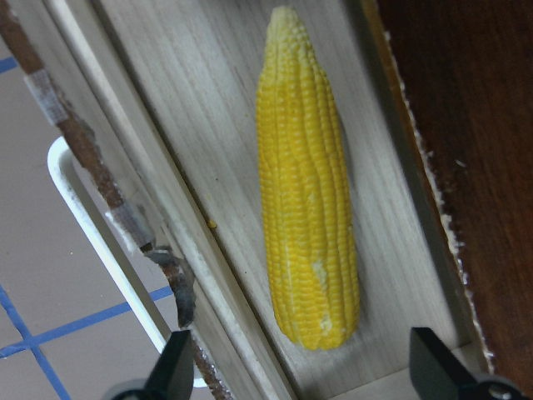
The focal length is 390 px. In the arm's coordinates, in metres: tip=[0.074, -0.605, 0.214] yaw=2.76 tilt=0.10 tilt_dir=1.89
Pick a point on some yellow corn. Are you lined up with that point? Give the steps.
Yellow corn: pixel (310, 245)
Where the gripper would land: (285, 288)
Offset right in the picture ≈ 0.013 m
Offset up in the picture ≈ 0.026 m
Picture right, in the arm's axes = (cos(yaw), sin(yaw)) = (cos(2.76), sin(2.76)) = (-0.928, 0.372)
Picture up, in the arm's axes = (-sin(yaw), cos(yaw)) = (-0.372, -0.928)
Move = offset right * picture right + offset up * picture up = 0.013 * (-0.928, 0.372) + 0.026 * (-0.372, -0.928) = (-0.022, -0.019) m
New position = tip + move = (0.074, -0.605) + (-0.022, -0.019) = (0.052, -0.624) m
Distance to move = sqrt((-0.022)^2 + (-0.019)^2) = 0.029 m
Lined up (within 0.02 m)? 0.029 >= 0.02, so no
